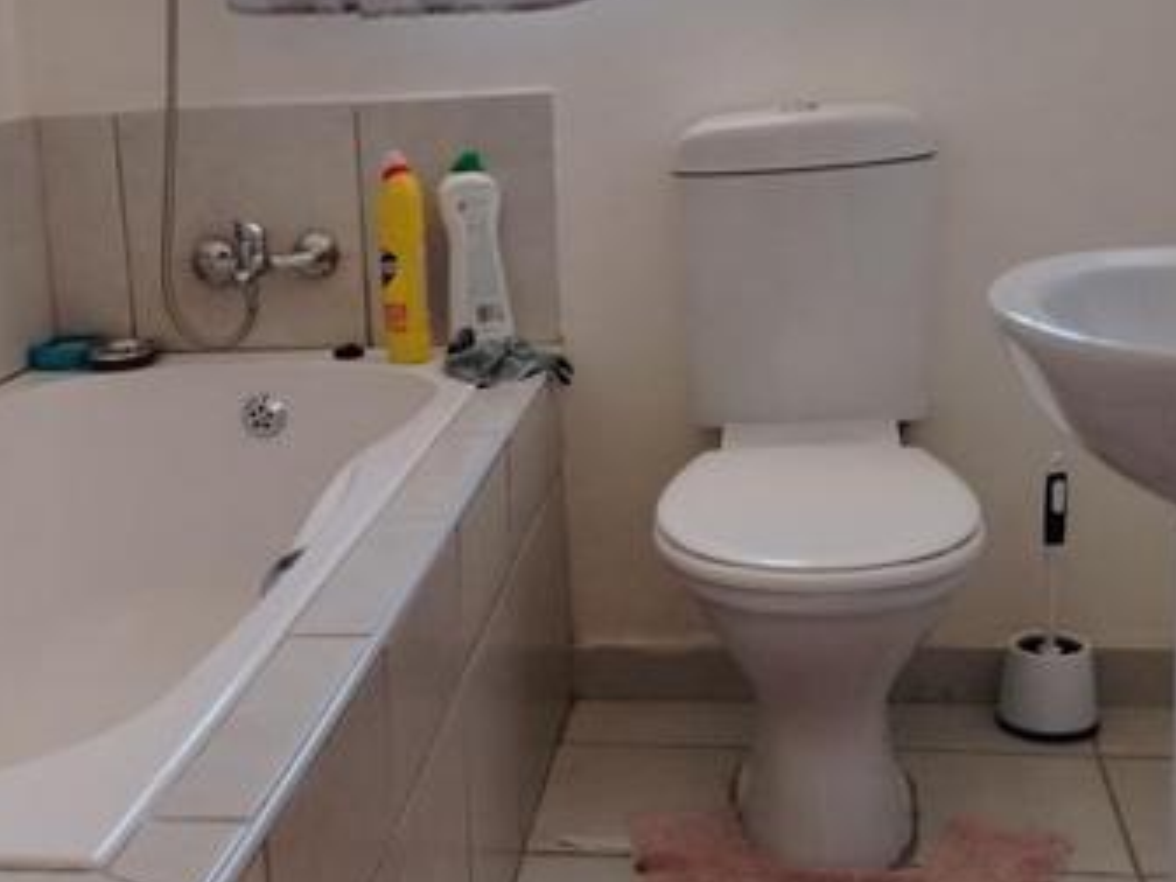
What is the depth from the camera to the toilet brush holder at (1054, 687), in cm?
263.4
